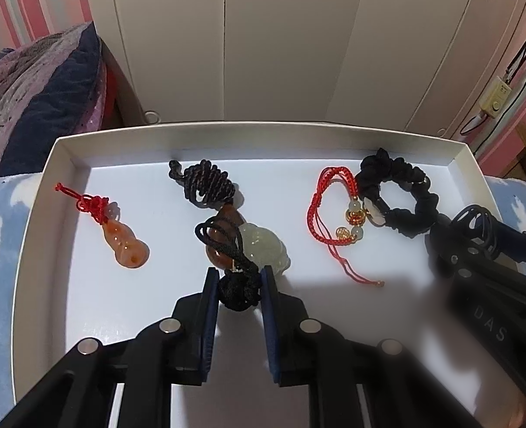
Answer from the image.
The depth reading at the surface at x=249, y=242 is 147 mm.
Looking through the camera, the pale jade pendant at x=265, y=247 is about 148 mm away.
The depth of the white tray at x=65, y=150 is 136 mm.
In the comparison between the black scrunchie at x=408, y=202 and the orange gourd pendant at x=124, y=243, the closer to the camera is the orange gourd pendant.
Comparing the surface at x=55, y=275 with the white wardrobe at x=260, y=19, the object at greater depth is the white wardrobe at x=260, y=19.
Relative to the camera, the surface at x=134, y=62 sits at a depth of 686 mm.
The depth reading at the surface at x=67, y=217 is 137 mm.
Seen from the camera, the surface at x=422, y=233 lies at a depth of 173 mm.
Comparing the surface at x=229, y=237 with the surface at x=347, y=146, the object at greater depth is the surface at x=347, y=146.
